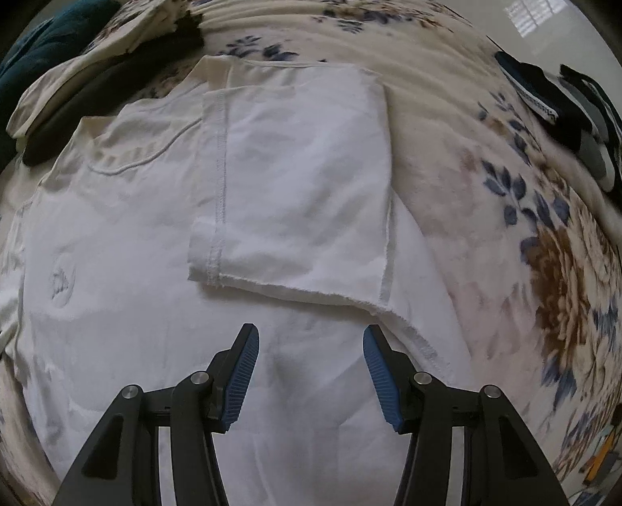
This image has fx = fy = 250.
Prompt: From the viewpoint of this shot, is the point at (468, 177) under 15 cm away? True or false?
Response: False.

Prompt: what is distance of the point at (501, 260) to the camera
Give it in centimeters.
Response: 16.5 cm.

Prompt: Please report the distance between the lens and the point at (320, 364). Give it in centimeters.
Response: 13.8 cm.

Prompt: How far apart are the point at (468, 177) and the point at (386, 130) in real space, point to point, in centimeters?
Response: 9.0 cm.

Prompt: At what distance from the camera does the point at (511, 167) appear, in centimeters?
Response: 19.3 cm.

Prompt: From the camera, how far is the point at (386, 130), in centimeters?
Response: 16.8 cm.

